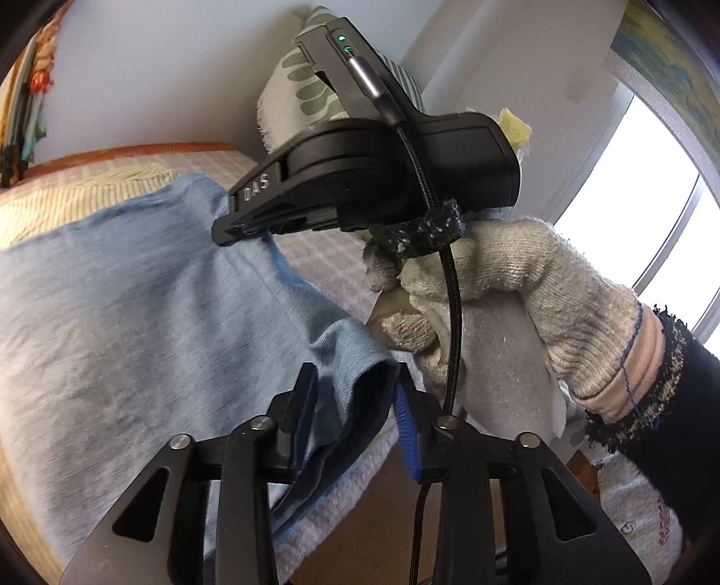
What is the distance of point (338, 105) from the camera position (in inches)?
17.35

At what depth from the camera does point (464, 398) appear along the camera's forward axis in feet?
0.417

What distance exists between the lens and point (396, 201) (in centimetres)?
9.0

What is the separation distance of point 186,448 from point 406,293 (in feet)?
0.372

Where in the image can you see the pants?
[134, 315]

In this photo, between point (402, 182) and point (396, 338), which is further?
point (396, 338)

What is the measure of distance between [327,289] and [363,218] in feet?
0.774

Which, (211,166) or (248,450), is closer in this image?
(248,450)

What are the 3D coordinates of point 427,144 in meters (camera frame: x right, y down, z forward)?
(0.025, -0.053, 0.082)

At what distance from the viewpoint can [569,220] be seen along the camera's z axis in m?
1.309

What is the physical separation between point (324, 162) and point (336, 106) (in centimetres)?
49.7

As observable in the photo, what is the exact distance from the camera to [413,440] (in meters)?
0.073

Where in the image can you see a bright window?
(652, 202)

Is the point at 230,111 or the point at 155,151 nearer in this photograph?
the point at 155,151

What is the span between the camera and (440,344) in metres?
0.126

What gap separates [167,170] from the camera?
327 mm

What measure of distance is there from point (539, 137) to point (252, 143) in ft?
4.379

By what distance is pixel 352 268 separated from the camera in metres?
0.395

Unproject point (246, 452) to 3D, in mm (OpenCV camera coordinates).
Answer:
(-29, 41, 61)
